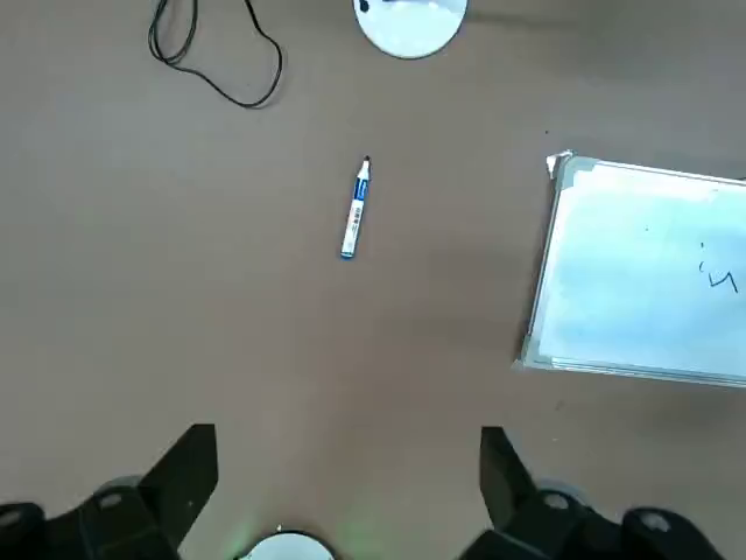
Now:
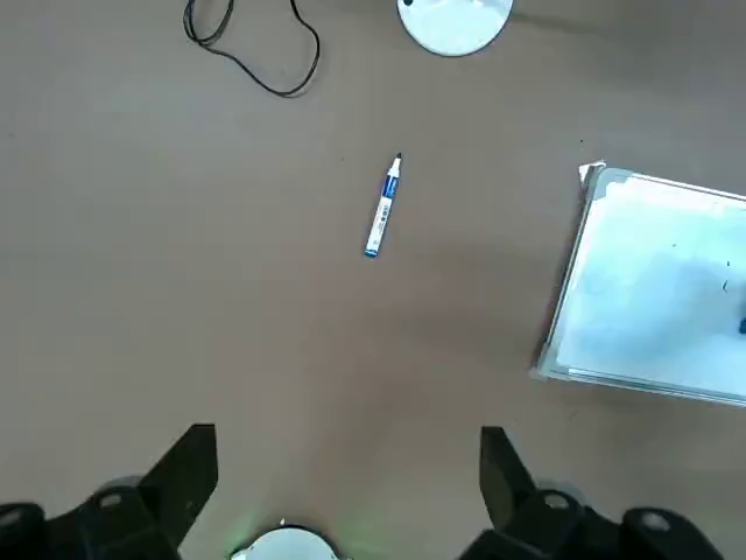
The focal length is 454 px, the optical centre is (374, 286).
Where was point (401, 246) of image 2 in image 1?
[376, 247]
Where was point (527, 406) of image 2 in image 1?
[514, 399]
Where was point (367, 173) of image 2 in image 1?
[336, 178]
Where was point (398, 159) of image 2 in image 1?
[366, 162]
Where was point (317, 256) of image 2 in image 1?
[294, 262]
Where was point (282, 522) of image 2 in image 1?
[279, 527]
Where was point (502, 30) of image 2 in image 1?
[459, 31]
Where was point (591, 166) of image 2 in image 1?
[558, 156]
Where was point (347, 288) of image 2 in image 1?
[326, 292]
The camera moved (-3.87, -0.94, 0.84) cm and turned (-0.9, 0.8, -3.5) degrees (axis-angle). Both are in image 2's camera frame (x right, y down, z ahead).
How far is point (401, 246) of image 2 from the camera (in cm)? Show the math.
In image 1: (376, 247)
Lens distortion: small
Without the rotation = (376, 247) rotated by (0.9, -0.8, 3.5) degrees = (372, 240)
Disparity in x = 372 − 401 = -29 px
Pixels from centre = 372 − 374 = -2 px
Depth = (focal length × move right − pixels from centre × move ahead) ÷ disparity = (454 × (-3.87) − (-2) × 0.84) ÷ (-29) = (-1756.98 − (-1.68)) ÷ (-29) = -1755.3 ÷ (-29) = 60.5 cm
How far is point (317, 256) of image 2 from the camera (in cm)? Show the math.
In image 1: (294, 262)
Lens distortion: small
Without the rotation = (294, 262) rotated by (0.9, -0.8, 3.5) degrees = (289, 250)
Disparity in x = 289 − 317 = -28 px
Pixels from centre = 289 − 374 = -85 px
Depth = (focal length × move right − pixels from centre × move ahead) ÷ disparity = (454 × (-3.87) − (-85) × 0.84) ÷ (-28) = (-1756.98 − (-71.4)) ÷ (-28) = -1685.58 ÷ (-28) = 60.2 cm
